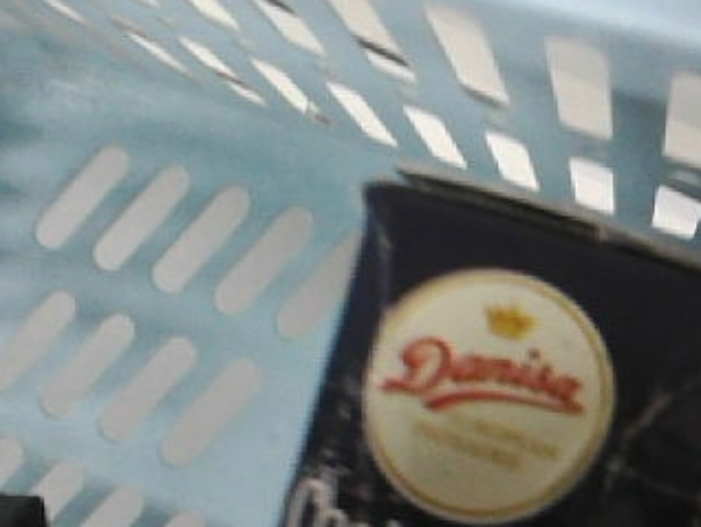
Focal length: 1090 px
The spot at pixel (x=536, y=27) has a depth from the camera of 0.142 m.
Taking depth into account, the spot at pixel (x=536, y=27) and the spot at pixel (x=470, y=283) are 0.054 m apart.
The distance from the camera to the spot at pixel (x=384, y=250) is 0.106 m.
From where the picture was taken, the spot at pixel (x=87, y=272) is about 0.300 m away.
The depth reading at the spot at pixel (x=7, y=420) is 0.304 m.
